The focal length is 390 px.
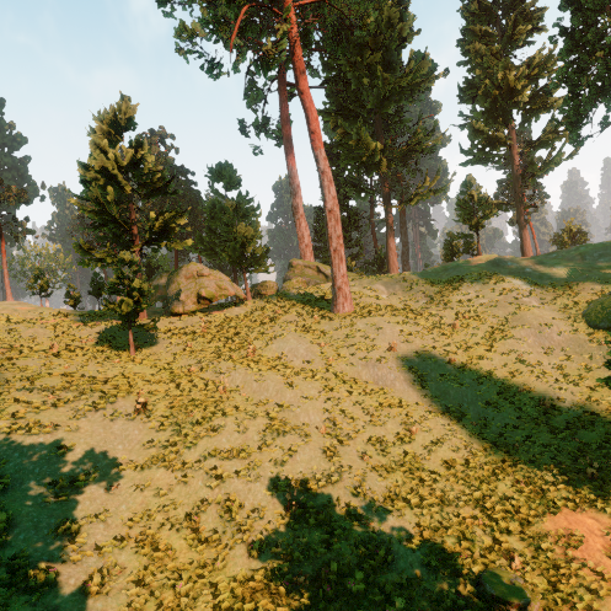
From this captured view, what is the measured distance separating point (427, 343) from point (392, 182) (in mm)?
47051

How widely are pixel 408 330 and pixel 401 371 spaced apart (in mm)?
5099

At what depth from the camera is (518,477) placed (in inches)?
630

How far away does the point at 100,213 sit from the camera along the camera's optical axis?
91.7 feet

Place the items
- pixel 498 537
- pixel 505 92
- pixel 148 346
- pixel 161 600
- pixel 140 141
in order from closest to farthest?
pixel 161 600
pixel 498 537
pixel 148 346
pixel 140 141
pixel 505 92

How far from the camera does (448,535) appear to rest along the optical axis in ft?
42.2

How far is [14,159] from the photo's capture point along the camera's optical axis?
2892 inches

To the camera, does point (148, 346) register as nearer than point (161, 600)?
No

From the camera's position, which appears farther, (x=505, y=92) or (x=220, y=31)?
(x=505, y=92)

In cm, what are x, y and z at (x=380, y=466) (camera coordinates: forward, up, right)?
(1597, -667, 309)

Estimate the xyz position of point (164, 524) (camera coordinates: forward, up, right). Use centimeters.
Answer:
(1252, -720, -463)

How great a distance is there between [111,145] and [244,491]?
2732 cm

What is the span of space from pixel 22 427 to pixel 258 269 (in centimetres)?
3098

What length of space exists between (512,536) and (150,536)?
11959 millimetres

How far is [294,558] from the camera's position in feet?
38.1

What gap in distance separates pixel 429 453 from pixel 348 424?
372 cm

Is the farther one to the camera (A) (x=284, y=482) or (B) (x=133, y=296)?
(B) (x=133, y=296)

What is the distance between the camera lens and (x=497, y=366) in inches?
929

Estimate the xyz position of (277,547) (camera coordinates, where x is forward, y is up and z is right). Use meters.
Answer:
(12.00, -7.62, -0.89)

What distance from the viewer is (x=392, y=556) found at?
38.9ft

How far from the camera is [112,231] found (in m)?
32.0

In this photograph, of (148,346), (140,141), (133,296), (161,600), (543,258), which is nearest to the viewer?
(161,600)

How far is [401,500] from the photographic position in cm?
1427
